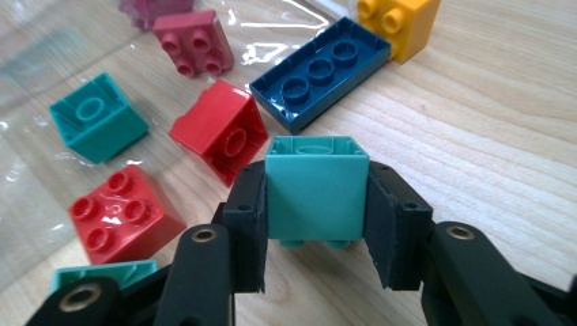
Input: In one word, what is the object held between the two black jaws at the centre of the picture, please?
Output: Brick
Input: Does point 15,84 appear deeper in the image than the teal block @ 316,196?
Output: yes
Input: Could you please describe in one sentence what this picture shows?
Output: A black gripper holds a teal toy brick above a light wooden surface, with other colourful bricks and a clear plastic sheet or bag around it.
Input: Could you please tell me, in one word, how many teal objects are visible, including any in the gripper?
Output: Three
